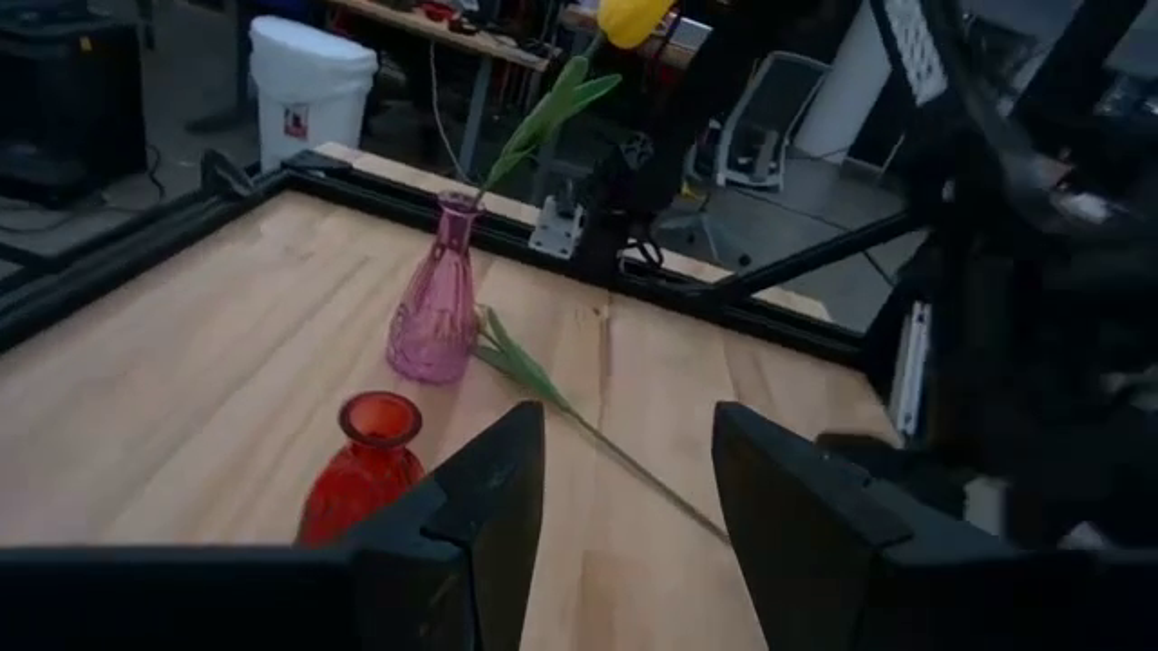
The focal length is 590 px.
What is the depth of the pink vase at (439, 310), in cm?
46.4
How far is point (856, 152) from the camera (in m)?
5.129
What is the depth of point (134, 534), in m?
0.303
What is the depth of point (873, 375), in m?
0.716
